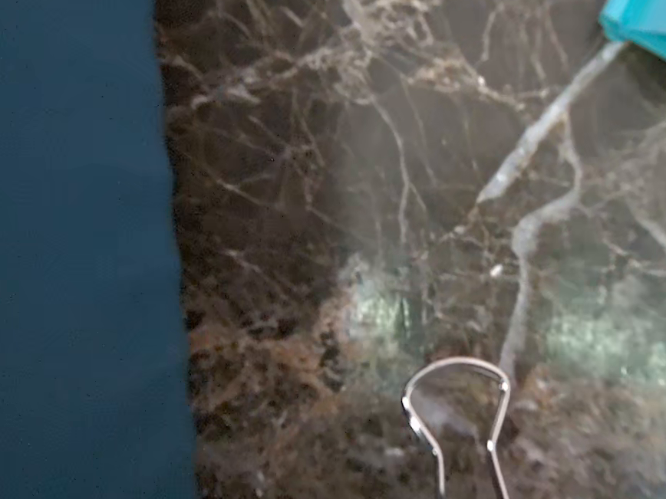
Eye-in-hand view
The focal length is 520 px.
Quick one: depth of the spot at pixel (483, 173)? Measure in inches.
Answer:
3.7 inches
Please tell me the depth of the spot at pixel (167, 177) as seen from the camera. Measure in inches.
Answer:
4.1 inches
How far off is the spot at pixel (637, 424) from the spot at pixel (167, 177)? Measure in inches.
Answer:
3.9 inches
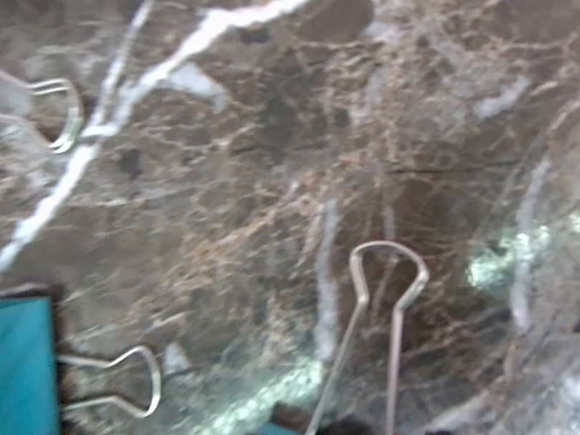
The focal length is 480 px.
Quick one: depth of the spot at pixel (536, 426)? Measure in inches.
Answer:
4.9 inches
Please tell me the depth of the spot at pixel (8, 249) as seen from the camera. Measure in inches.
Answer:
6.4 inches
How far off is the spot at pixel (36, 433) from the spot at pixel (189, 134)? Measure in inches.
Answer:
3.7 inches
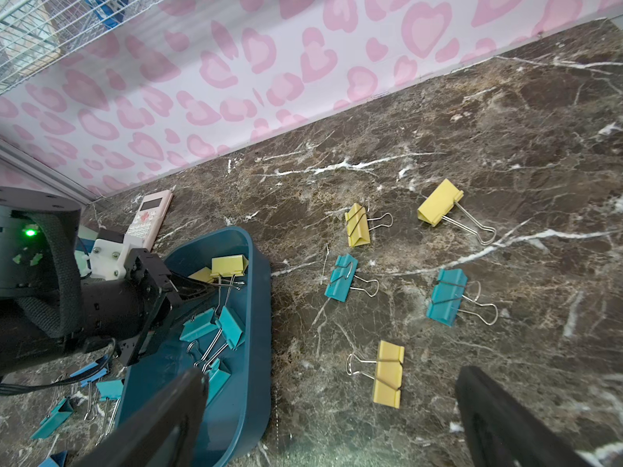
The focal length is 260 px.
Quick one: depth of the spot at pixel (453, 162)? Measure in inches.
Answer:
13.1 inches
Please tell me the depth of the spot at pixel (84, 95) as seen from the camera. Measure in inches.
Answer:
21.1 inches
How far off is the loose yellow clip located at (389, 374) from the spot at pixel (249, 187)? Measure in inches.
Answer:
14.4 inches
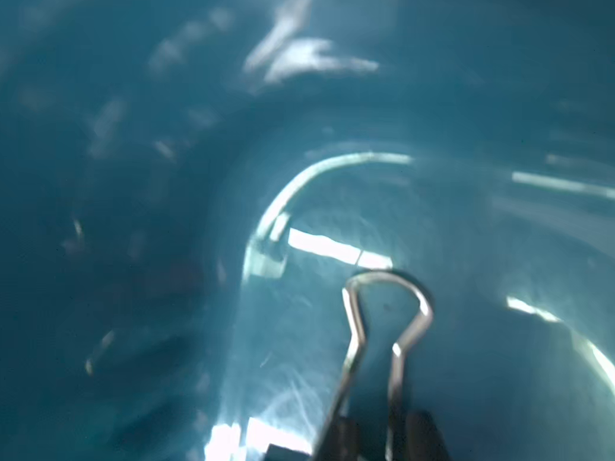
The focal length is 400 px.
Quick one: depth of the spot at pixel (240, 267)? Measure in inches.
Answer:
4.1 inches
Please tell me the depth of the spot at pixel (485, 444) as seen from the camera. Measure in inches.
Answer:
3.6 inches
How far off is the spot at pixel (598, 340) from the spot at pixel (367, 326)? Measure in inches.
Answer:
2.1 inches
